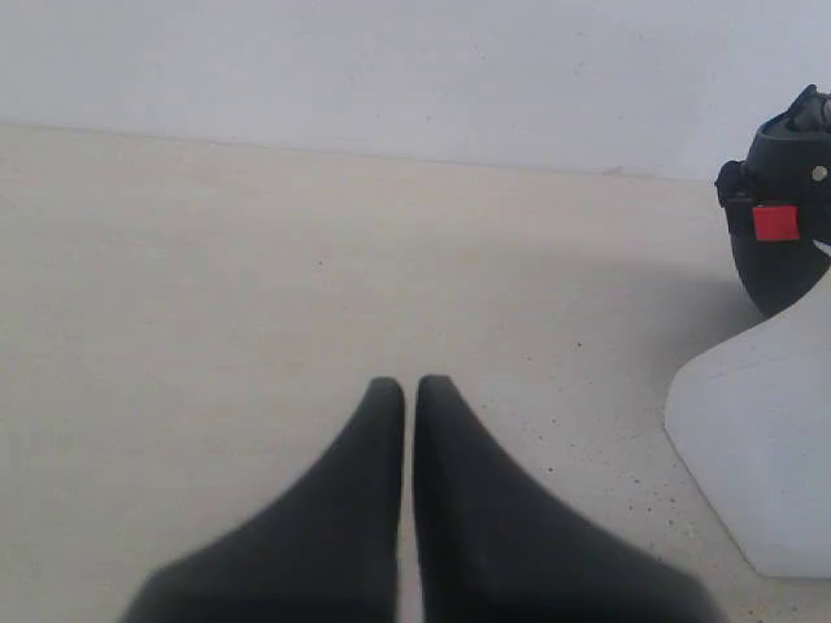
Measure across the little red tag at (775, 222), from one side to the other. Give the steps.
Actual size ~ 2.1 cm
Edge pixels: (775, 205), (775, 240)
Size in the image = 240 - 205 = 35 px
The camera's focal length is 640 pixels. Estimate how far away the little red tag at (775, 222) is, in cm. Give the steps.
Depth = focal length * actual size / size in the image = 640 * 2.1 / 35 = 38.4 cm
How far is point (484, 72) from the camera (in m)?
0.642
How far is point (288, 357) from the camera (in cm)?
40.3
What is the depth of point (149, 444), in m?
0.335
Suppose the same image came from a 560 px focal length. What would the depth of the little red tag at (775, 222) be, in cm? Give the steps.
Depth = focal length * actual size / size in the image = 560 * 2.1 / 35 = 33.6 cm
